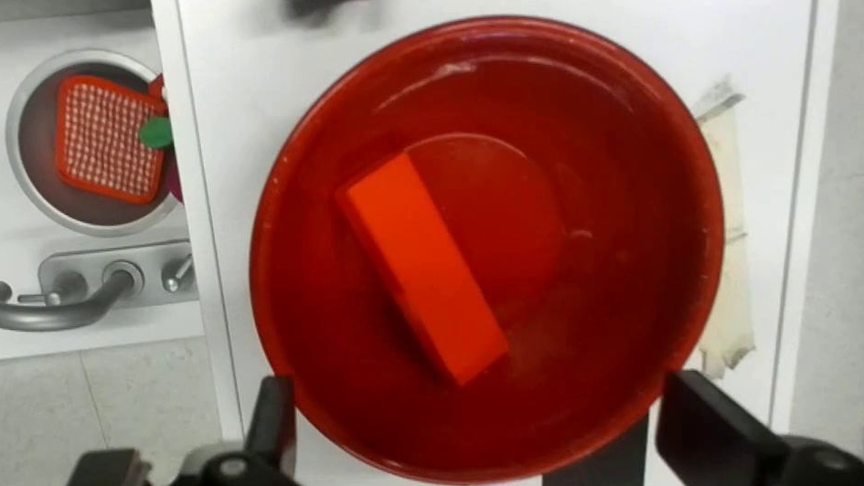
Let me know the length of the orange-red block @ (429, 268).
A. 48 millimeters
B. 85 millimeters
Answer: B
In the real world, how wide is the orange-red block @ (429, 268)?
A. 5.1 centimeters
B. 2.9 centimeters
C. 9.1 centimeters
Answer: B
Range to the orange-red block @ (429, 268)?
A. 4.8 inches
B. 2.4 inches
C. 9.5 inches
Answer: C
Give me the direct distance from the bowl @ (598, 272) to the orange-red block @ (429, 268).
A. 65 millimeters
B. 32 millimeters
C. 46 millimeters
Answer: A
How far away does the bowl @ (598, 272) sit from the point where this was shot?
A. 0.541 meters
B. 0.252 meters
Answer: B
